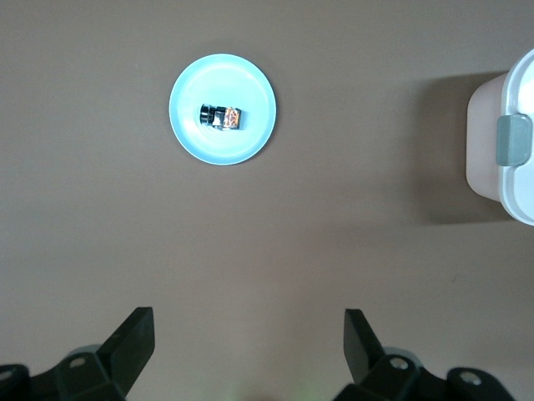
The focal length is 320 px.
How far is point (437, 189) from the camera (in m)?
0.579
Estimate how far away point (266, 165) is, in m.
0.586
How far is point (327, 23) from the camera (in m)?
0.540
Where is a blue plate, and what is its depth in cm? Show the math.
Position in the image: (219, 79)
Endpoints: (222, 54), (222, 164)
Apparent size = 164 - 54 = 110 px
Physical size ≈ 18.5 cm
Depth = focal length · physical size / apparent size = 320 · 18.5 / 110 = 53.8 cm
